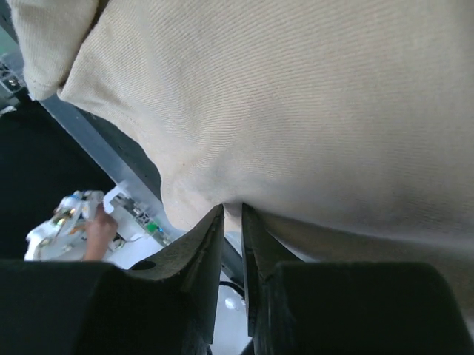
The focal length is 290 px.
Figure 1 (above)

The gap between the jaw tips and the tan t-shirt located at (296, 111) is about 0.082m.
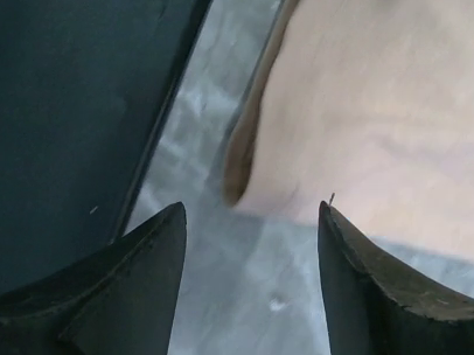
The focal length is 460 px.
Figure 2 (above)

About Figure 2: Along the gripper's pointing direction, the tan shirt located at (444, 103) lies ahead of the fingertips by 0.053m.
